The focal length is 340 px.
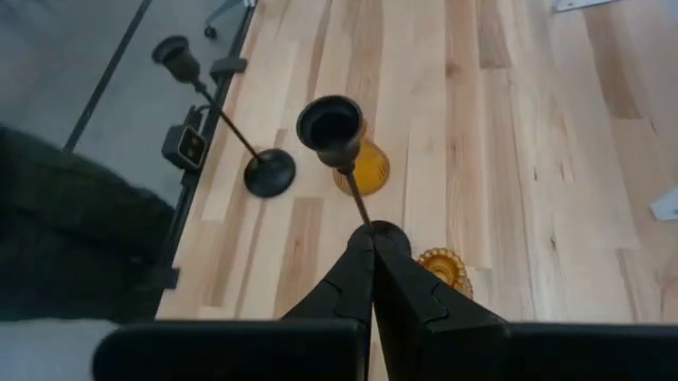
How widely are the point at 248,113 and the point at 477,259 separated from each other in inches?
14.19

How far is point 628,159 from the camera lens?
0.358 metres

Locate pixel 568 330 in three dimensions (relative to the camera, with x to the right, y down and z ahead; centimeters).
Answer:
(2.3, 1.4, 3.4)

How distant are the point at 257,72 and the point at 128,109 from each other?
1.698 metres

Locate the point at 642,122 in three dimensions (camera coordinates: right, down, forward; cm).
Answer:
(33.1, -7.7, 37.2)

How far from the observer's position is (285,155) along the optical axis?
0.441 meters

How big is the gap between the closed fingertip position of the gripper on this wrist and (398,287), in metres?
0.039

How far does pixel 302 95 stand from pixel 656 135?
41.8cm

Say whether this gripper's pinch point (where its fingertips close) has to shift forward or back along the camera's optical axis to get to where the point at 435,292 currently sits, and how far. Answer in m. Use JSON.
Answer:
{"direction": "back", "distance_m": 0.042}

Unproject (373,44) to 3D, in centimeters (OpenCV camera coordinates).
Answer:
(5.0, -21.9, 50.7)

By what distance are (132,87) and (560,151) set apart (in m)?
2.178

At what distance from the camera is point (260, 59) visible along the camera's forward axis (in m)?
0.544

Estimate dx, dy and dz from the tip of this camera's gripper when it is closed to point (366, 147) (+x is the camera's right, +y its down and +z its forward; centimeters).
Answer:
(1.8, -6.8, 26.7)

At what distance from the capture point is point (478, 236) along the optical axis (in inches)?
14.01

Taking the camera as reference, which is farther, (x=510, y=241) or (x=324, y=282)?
(x=510, y=241)

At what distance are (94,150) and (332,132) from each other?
2055mm

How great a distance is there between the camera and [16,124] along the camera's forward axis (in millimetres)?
2000

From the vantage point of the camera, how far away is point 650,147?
358 mm

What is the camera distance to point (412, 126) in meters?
0.431

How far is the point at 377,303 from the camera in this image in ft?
0.283

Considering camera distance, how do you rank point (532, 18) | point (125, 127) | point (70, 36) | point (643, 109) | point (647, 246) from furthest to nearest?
point (70, 36) > point (125, 127) > point (532, 18) > point (643, 109) > point (647, 246)

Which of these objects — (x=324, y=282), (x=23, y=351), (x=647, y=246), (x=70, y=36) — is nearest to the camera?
(x=324, y=282)

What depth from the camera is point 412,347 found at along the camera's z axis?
0.063 m

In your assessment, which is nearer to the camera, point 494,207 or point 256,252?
point 494,207

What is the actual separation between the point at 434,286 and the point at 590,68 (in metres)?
0.478

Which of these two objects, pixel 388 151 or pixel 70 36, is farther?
pixel 70 36

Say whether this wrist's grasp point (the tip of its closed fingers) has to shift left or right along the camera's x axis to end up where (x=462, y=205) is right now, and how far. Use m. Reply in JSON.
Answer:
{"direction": "right", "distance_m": 0.123}
